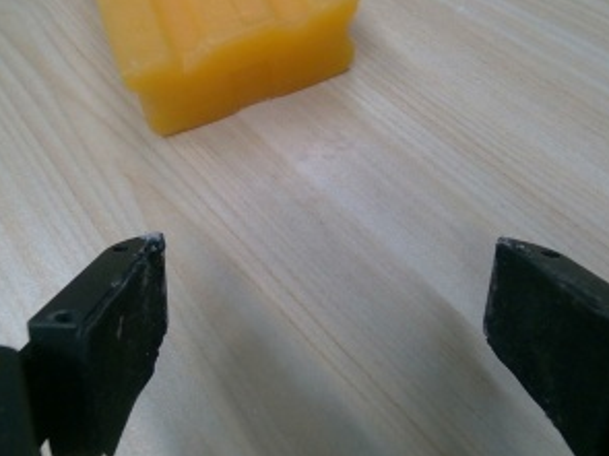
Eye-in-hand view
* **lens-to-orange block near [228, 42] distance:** 5 inches
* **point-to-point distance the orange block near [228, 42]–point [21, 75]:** 4 inches
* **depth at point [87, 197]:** 5 inches
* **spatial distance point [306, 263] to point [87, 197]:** 3 inches
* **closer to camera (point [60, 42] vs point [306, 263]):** point [306, 263]
